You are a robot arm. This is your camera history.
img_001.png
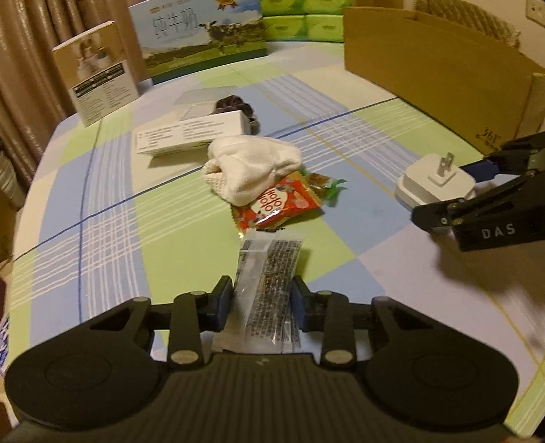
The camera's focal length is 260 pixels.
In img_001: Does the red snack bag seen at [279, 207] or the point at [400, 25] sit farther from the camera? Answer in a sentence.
The more distant is the point at [400, 25].

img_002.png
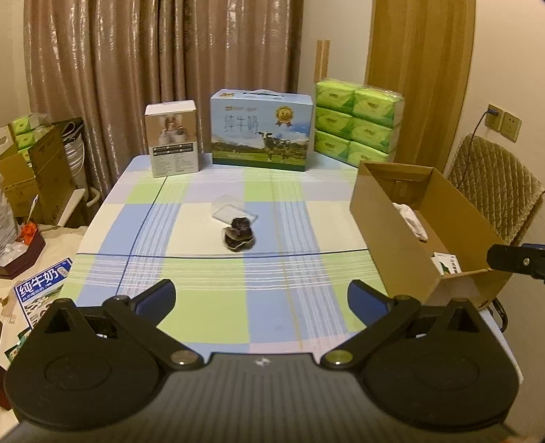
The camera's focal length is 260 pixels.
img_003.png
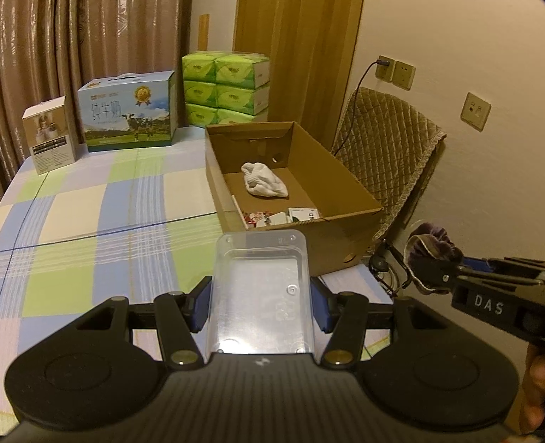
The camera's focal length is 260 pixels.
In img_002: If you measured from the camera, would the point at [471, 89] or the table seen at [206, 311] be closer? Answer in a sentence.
The table seen at [206, 311] is closest.

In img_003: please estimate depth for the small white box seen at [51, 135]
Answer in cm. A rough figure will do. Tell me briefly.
Roughly 49 cm.

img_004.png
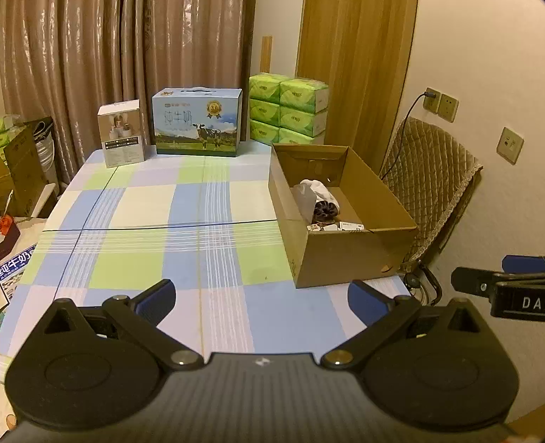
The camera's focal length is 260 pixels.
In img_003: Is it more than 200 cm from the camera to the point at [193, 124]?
Nope.

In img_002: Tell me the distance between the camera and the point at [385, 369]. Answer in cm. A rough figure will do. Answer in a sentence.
Its depth is about 5 cm.

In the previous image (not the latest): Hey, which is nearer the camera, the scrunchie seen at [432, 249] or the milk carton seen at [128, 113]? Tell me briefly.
the scrunchie

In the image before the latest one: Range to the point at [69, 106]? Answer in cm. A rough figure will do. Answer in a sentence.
I'd say 53 cm.

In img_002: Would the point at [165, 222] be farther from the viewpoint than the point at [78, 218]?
Nope.

